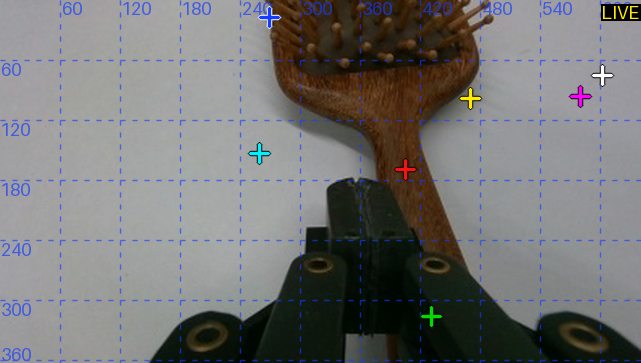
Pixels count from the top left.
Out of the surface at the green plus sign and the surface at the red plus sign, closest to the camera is the surface at the green plus sign.
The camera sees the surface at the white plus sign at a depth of 150 mm.
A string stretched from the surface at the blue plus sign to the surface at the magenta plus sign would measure 132 mm.
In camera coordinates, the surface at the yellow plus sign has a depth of 147 mm.
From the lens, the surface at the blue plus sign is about 135 mm away.
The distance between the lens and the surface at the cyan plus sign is 139 mm.
